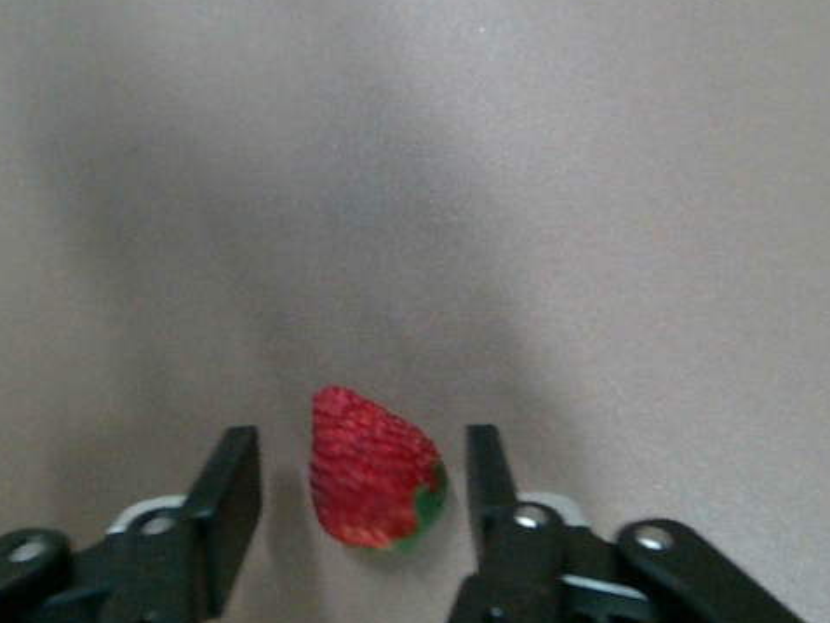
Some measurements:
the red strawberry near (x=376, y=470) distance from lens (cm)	16
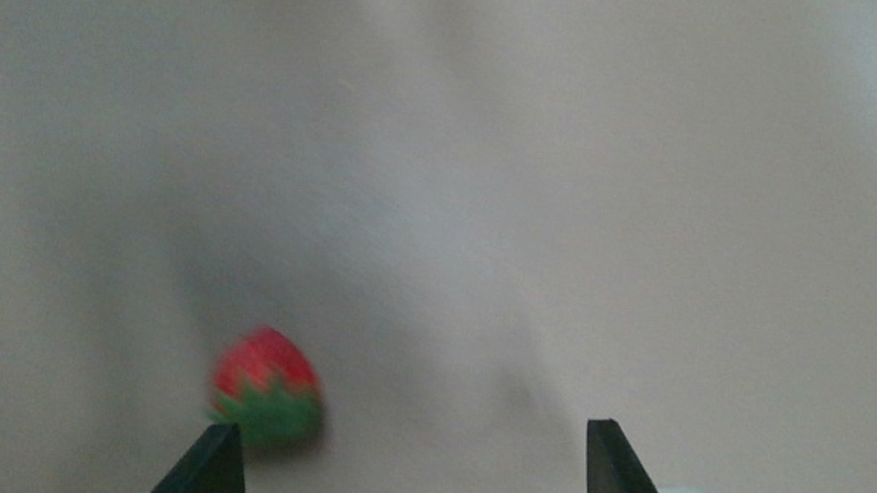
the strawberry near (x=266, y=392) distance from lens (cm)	18
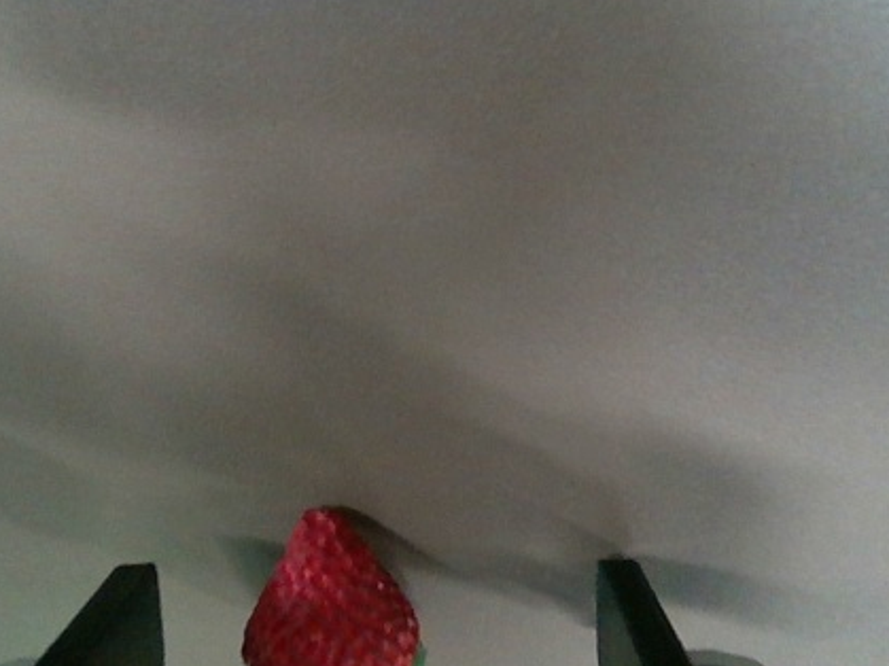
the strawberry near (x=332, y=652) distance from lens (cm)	14
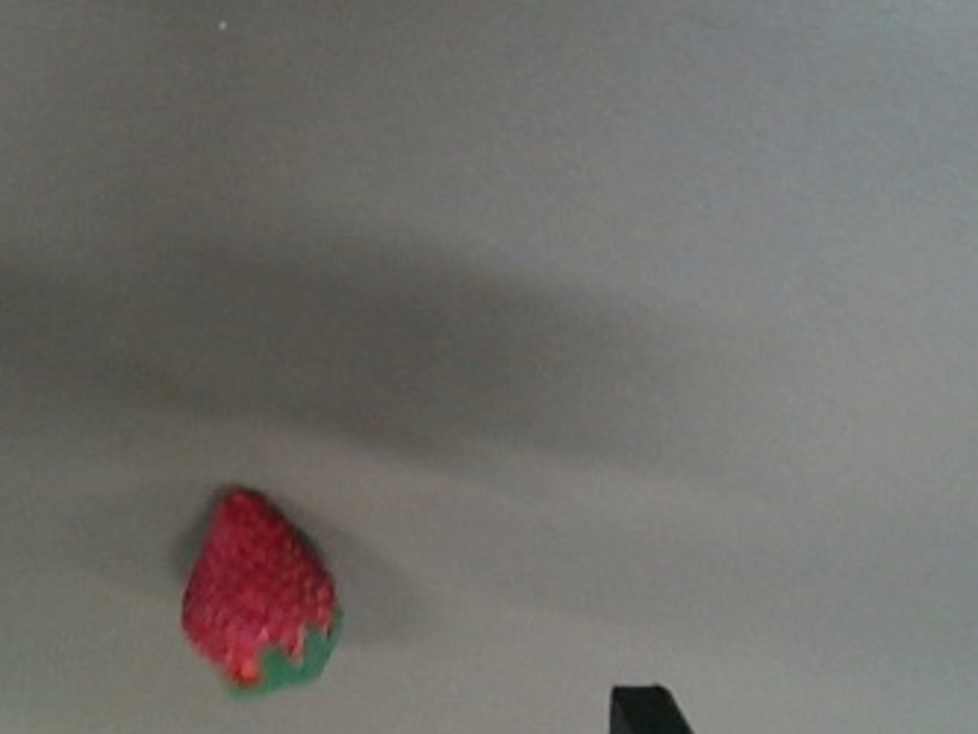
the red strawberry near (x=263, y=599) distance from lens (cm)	22
